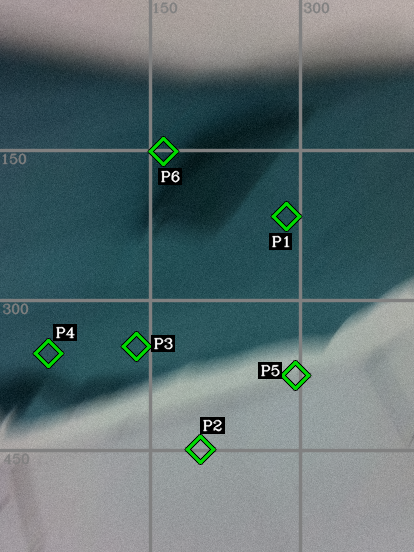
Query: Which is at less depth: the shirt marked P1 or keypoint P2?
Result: The shirt marked P1
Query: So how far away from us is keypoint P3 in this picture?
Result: 56.7 cm
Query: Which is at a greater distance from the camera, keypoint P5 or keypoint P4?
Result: Keypoint P5
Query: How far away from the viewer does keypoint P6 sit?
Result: 28.9 cm
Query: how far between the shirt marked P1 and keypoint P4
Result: 24.8 cm
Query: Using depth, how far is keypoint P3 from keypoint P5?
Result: 59.7 cm
